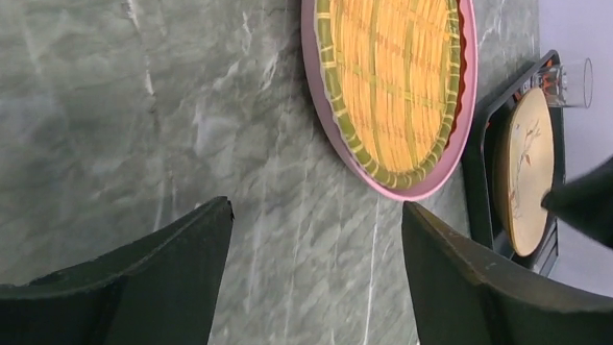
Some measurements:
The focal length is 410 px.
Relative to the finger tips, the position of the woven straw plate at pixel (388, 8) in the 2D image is higher.
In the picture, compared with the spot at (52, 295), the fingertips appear higher.
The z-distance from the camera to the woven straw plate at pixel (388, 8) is 253 millimetres.
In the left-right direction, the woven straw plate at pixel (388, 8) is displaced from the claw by 39 millimetres to the right.
